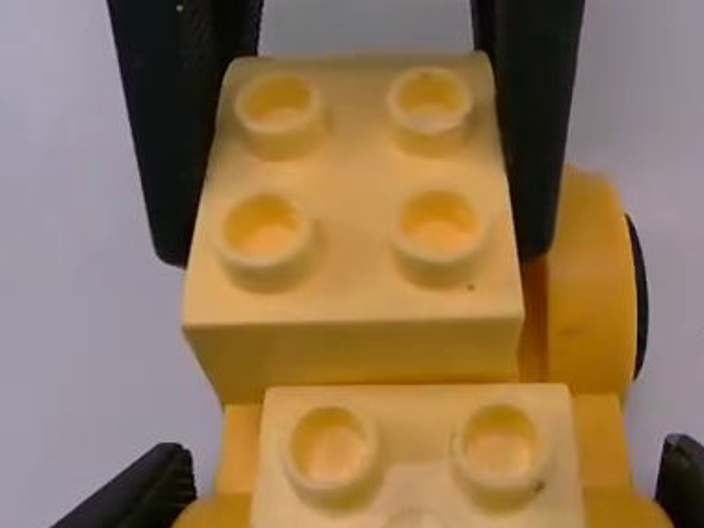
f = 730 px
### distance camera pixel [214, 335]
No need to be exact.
8 cm

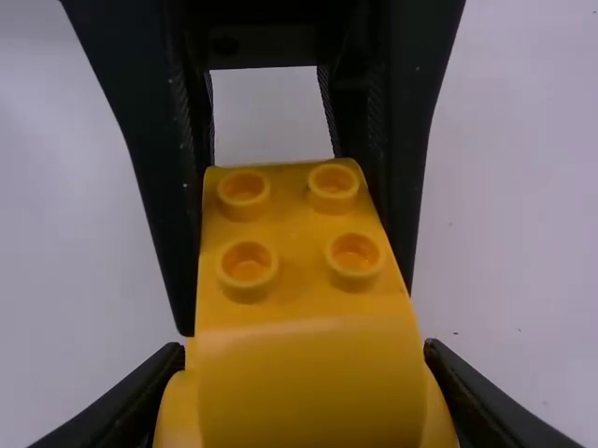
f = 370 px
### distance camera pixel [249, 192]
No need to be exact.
8 cm

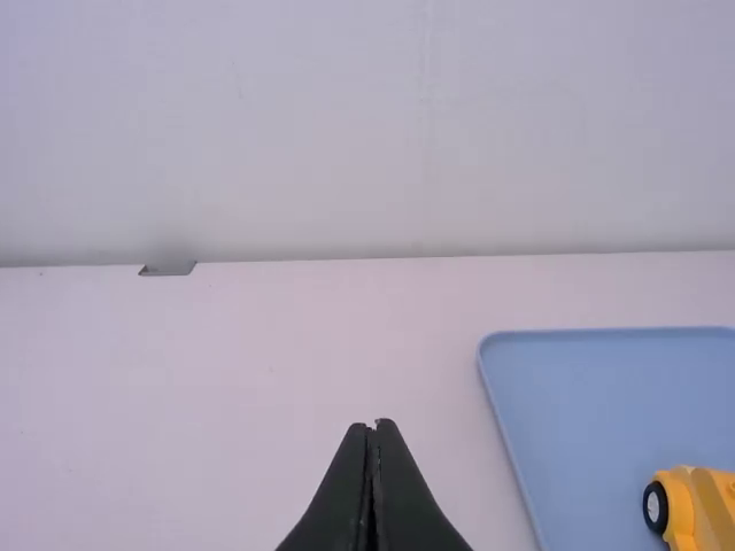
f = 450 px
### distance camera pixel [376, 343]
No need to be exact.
43 cm

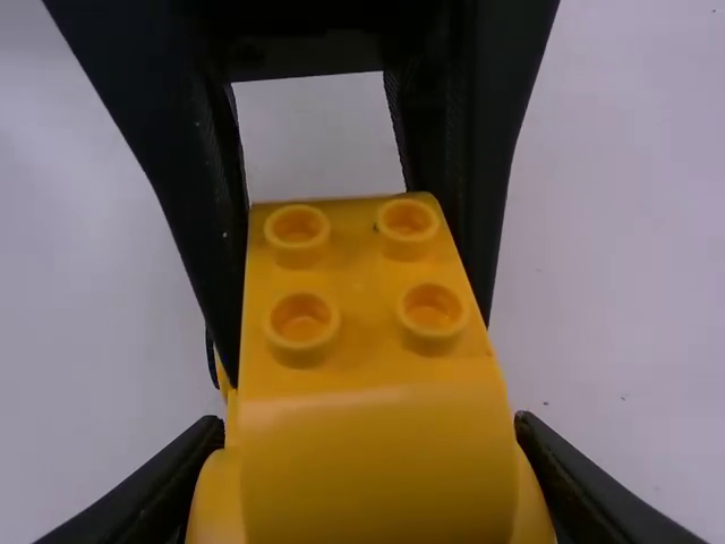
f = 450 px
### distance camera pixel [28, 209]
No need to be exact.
16 cm

